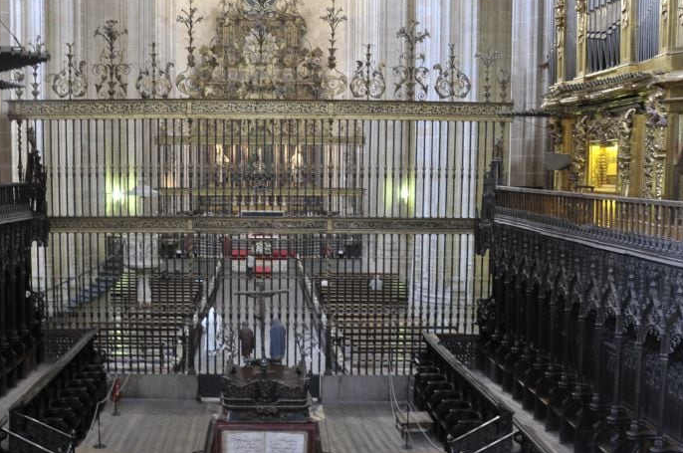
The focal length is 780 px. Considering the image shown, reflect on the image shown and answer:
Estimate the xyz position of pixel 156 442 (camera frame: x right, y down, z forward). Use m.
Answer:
(-3.06, 3.58, 12.60)

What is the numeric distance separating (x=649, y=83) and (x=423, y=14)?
12363mm

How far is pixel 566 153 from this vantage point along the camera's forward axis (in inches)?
580

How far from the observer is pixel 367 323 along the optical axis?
16.4 m

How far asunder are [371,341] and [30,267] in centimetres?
752

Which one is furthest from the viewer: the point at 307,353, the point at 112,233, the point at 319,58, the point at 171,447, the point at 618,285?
the point at 319,58

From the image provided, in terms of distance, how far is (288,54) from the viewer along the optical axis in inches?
1708

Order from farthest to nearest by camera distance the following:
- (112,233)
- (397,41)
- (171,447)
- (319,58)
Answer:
(319,58)
(397,41)
(112,233)
(171,447)

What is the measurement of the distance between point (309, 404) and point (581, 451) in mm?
3328

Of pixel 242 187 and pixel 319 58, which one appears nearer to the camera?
pixel 242 187

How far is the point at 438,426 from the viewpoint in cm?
1278

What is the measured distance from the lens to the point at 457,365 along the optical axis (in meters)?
13.6

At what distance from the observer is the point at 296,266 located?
17889mm

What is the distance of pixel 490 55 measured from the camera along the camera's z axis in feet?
61.1

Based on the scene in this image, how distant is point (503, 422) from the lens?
426 inches

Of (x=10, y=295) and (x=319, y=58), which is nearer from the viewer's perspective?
(x=10, y=295)

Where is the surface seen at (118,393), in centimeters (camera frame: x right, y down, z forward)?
(-410, 309, 1397)

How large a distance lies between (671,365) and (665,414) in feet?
1.76

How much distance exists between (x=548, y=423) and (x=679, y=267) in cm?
361

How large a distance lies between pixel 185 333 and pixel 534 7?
9.74 m

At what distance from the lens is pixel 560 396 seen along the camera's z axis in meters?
10.6

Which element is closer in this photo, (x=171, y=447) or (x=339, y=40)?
(x=171, y=447)

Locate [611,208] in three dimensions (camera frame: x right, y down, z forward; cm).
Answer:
(319, -21, 959)
